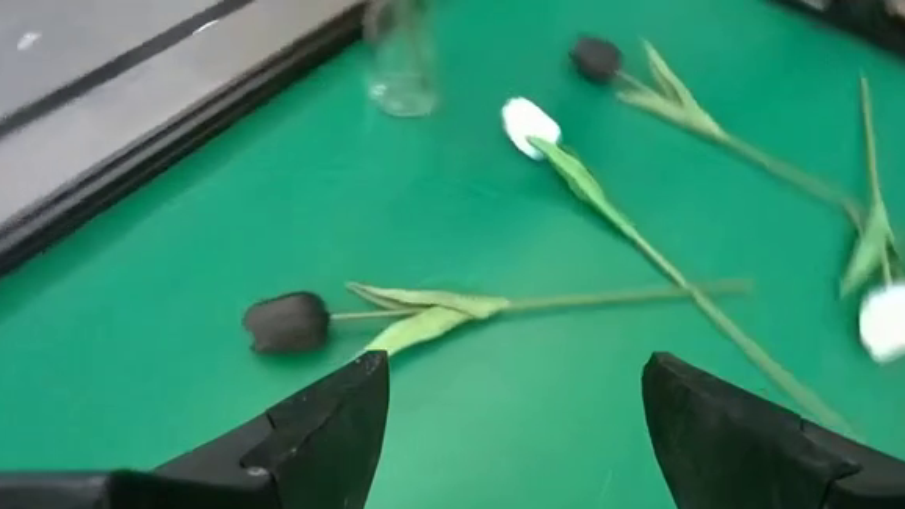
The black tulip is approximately 4.7 cm in width.
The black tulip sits 29.3 cm from the camera.
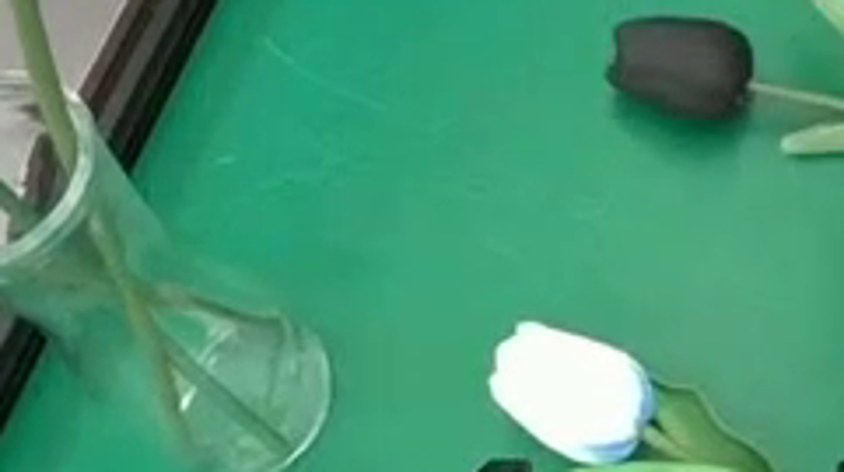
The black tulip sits 37.5 cm from the camera.
